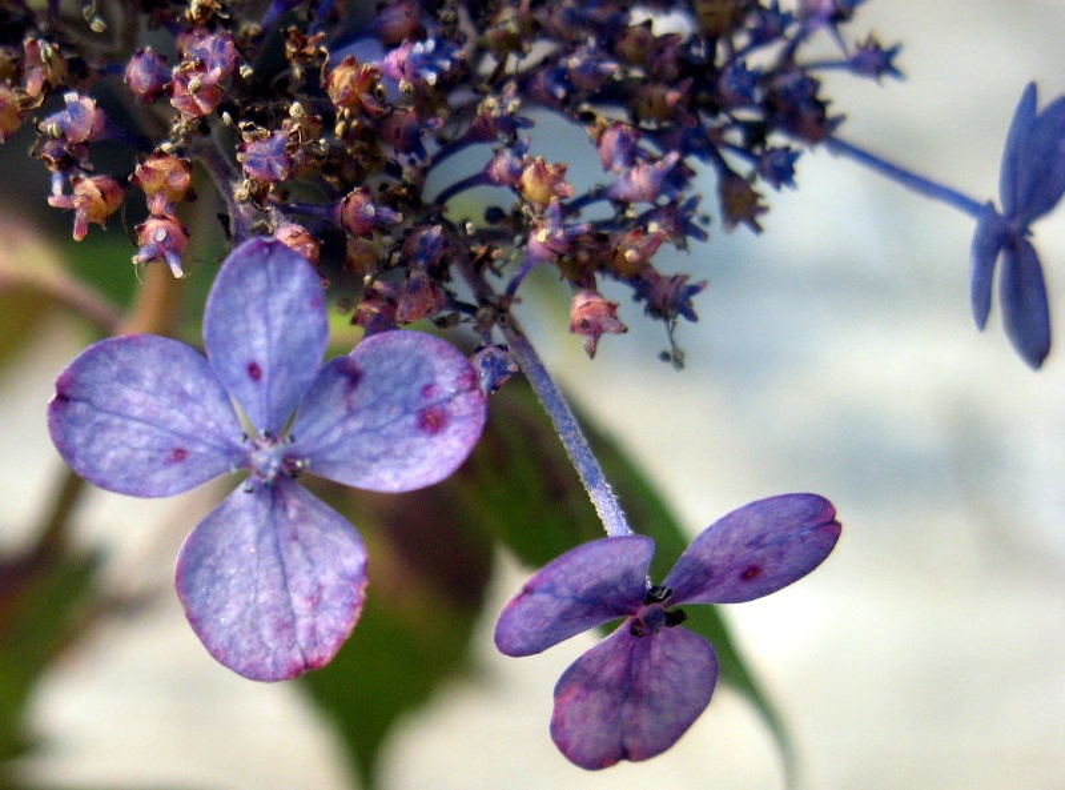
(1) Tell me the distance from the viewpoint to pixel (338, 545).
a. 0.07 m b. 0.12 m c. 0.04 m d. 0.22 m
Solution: b
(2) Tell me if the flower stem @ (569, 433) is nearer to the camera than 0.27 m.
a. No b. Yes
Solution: b
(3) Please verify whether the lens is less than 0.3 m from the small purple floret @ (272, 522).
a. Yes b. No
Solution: a
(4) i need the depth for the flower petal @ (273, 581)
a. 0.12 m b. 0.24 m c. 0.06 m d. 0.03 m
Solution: a
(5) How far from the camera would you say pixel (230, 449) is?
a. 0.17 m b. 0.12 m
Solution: b
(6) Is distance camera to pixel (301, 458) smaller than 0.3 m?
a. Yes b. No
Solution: a
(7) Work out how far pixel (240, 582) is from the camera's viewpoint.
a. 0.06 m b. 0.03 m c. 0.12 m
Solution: c
